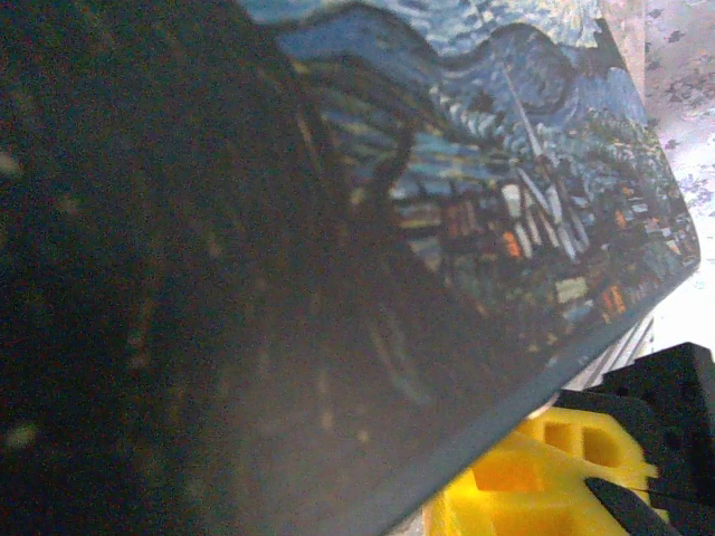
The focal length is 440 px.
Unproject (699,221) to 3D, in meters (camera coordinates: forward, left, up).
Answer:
(0.522, -0.406, 0.057)

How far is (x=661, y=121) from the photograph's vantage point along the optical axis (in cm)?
51.0

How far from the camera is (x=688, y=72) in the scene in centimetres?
47.7

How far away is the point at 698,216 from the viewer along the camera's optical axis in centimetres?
52.1

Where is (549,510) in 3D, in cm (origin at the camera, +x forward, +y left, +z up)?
(5.6, -2.4, -3.1)

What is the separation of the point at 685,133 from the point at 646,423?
20.04 inches

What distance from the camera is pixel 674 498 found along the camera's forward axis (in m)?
0.119

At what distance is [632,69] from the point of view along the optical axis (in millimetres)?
424

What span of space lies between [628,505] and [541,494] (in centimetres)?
1.1

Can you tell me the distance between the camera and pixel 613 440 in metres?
0.126

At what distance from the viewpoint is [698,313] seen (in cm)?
55.8

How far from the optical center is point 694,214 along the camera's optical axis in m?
0.524

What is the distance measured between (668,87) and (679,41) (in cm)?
4.6

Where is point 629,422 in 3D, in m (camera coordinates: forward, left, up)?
(0.130, -0.080, -0.046)

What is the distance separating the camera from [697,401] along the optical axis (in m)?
0.136
